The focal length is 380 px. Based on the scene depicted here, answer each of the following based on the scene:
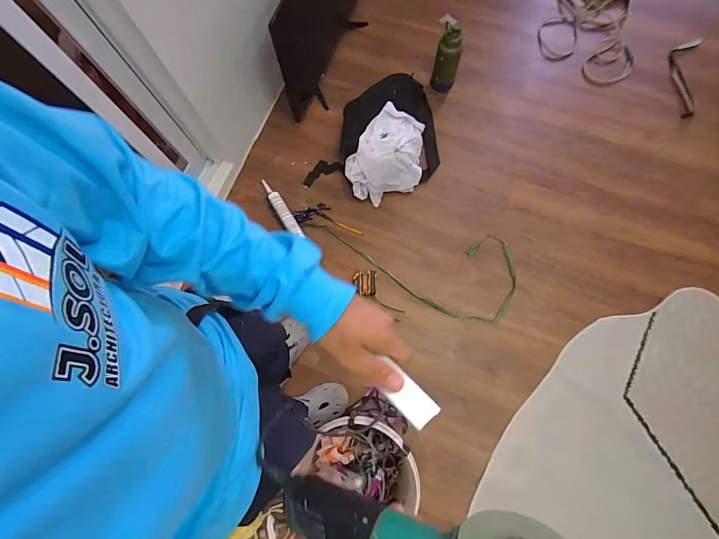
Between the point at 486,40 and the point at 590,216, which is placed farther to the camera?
the point at 486,40

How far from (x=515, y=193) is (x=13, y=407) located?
5.066 feet

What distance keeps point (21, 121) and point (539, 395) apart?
148.4 centimetres

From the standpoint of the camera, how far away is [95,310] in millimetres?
236

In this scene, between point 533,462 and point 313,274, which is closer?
point 313,274

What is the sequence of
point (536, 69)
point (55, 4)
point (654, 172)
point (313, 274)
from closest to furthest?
1. point (313, 274)
2. point (55, 4)
3. point (654, 172)
4. point (536, 69)

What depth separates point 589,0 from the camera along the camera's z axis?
1.732 m

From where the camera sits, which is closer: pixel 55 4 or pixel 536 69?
pixel 55 4

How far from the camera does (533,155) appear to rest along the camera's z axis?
152.6 centimetres

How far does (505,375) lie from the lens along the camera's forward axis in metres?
1.248

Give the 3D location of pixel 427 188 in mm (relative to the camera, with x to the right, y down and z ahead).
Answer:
(264, -311, 1457)

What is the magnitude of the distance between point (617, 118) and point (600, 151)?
0.174 meters

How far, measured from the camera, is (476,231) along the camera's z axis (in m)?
1.395

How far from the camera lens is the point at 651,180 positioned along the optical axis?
4.720ft

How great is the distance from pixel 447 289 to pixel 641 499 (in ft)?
2.856

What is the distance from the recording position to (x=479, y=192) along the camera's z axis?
1.450 meters

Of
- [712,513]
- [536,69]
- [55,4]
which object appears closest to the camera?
[55,4]

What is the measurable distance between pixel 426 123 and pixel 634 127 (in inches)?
34.06

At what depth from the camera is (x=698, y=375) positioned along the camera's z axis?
1.202 m

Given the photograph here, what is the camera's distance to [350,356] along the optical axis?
36.5cm

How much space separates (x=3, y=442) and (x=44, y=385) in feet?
0.093

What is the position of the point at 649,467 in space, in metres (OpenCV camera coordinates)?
(0.907, 0.619, 1.182)

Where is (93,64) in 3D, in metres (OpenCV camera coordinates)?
(-0.655, -0.506, 0.932)
